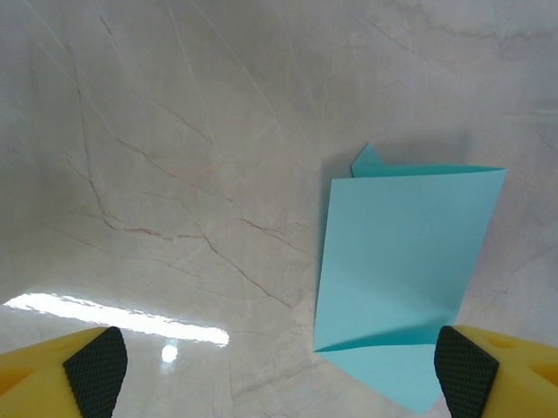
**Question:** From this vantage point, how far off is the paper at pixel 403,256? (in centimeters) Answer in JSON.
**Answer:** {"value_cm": 18.2}

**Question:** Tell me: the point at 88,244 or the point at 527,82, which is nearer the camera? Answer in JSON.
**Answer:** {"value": "point at 88,244"}

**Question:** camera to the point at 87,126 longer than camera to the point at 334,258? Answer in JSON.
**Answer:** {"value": false}

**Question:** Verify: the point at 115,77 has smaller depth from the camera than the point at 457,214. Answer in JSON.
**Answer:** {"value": true}

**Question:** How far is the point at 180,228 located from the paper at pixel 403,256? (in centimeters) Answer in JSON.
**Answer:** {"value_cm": 11.4}

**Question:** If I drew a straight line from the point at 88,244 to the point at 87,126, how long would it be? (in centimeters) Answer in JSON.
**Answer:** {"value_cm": 3.9}

